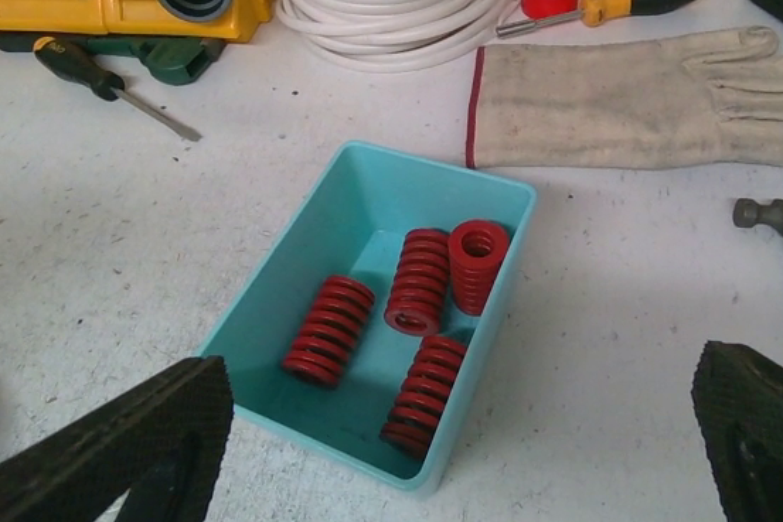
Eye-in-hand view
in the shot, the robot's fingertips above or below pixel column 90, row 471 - Above
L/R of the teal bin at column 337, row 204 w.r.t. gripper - Left
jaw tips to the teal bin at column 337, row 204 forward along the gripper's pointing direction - 18.9 centimeters
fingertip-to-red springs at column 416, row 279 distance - 19.0 centimeters
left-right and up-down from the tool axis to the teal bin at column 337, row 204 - 6.3 centimeters to the left / 6.9 centimeters down
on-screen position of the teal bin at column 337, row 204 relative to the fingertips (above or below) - Above
